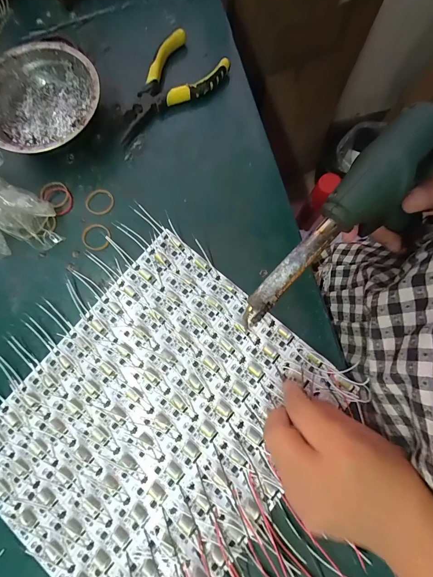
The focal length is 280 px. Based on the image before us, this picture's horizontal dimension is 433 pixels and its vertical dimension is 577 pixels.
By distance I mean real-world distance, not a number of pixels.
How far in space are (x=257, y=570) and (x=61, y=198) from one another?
389mm

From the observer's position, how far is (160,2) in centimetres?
33.5

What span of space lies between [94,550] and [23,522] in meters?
0.066

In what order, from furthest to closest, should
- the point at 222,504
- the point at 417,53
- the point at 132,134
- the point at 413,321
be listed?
the point at 417,53 > the point at 132,134 > the point at 222,504 > the point at 413,321

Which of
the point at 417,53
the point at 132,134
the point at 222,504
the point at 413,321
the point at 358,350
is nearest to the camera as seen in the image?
the point at 413,321

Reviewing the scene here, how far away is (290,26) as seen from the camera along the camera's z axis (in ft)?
1.887

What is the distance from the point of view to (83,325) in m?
0.273

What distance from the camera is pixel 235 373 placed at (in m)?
0.261

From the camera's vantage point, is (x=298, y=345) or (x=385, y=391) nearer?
(x=385, y=391)

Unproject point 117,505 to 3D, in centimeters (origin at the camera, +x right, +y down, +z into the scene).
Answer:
(-8.6, 18.7, 24.2)

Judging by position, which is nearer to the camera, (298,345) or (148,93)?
(298,345)

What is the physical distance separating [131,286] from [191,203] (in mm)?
108

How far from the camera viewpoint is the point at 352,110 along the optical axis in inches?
33.81

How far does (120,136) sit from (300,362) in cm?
30.8

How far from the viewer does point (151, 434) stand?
25.2cm

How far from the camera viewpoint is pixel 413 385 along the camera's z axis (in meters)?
0.187

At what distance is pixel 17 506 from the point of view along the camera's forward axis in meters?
0.241

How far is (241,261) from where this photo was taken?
286 mm

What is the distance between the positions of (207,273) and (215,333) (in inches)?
2.36

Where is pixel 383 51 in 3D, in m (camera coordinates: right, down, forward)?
(0.414, -0.590, 0.683)

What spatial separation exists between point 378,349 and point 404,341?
26mm

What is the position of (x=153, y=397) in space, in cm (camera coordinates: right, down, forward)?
(-5.9, 10.1, 25.8)

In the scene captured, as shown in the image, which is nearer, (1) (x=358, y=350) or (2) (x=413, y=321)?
(2) (x=413, y=321)
